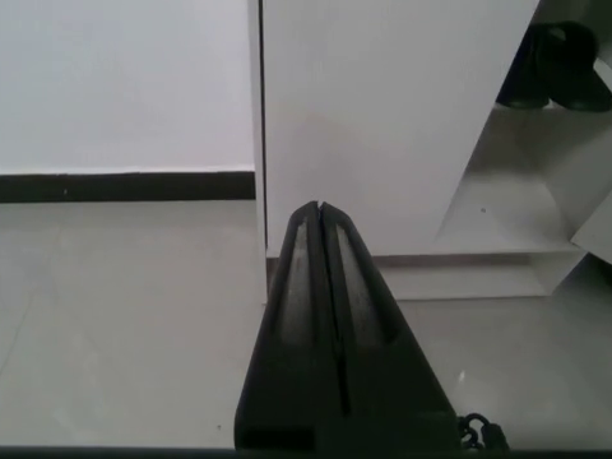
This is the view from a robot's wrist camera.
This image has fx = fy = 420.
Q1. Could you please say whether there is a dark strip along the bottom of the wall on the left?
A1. Yes, a dark strip runs along the bottom of the wall on the left.

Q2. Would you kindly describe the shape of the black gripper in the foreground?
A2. It is wide at the base and tapers towards a narrow tip.

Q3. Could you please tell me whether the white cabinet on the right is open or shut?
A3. It is open.

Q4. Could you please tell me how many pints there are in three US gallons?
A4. There are 24 US pints in three US gallons.

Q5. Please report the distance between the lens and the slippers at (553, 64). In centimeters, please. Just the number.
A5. 48.4

